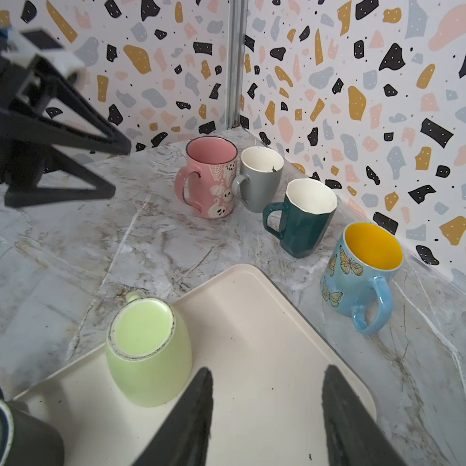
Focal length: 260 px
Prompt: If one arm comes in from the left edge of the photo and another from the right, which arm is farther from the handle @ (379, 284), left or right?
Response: Left

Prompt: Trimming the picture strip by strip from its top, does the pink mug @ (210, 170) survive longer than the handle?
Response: No

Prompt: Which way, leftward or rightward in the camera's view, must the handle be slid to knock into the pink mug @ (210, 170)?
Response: Leftward

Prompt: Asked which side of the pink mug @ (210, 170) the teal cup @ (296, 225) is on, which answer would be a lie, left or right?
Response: Left

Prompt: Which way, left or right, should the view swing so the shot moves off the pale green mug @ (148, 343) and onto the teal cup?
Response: Right

